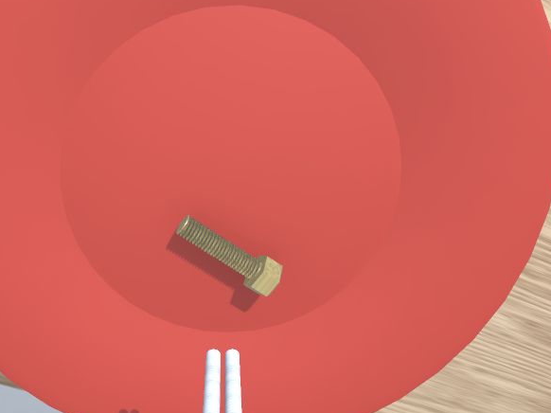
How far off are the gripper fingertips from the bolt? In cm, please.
5.8
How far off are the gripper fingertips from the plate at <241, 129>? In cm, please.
7.9
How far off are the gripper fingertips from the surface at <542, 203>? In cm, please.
12.2
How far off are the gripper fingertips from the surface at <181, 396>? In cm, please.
8.9
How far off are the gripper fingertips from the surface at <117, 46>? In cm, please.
9.9
